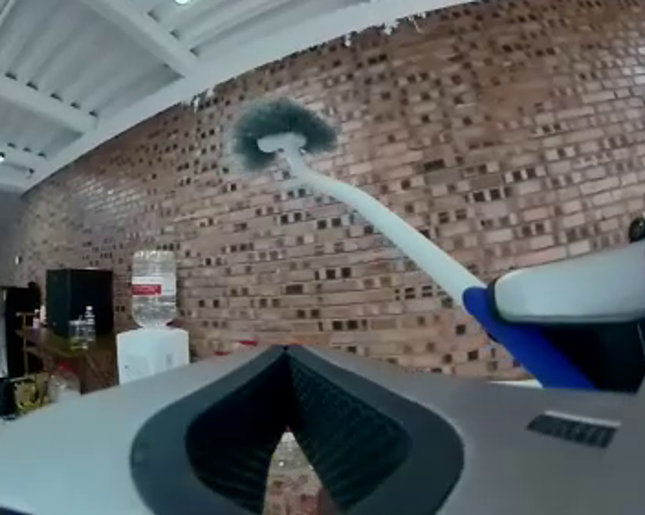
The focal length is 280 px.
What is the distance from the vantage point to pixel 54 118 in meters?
1.740

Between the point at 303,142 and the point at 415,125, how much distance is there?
1.238m

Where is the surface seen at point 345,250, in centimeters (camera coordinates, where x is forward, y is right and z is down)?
(134.9, 11.1, -3.4)

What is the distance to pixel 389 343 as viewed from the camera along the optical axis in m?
1.282

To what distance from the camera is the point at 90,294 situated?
1.636 m

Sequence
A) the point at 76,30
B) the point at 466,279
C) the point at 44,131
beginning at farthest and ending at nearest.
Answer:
the point at 44,131 → the point at 76,30 → the point at 466,279

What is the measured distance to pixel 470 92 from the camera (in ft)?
3.851

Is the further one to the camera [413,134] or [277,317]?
[277,317]

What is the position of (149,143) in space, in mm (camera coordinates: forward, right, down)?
(1793, -1364, -869)

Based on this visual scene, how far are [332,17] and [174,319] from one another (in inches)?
87.73

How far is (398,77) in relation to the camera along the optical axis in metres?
1.273

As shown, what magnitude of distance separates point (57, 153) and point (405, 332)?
4548mm

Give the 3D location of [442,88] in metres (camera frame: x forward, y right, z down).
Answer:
(1.211, 0.640, -0.820)

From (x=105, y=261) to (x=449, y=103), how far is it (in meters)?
2.658

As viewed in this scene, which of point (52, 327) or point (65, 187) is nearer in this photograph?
point (52, 327)

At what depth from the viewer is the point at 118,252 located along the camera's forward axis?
6.037 feet

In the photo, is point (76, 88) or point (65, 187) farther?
point (65, 187)

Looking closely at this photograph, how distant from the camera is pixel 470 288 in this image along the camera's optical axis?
5.64 inches

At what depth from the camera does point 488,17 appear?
1115 millimetres

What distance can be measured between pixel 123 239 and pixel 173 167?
72.2 centimetres

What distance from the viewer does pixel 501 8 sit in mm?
1089

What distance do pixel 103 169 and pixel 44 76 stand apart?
1085mm

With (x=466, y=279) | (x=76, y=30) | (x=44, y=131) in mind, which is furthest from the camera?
(x=44, y=131)
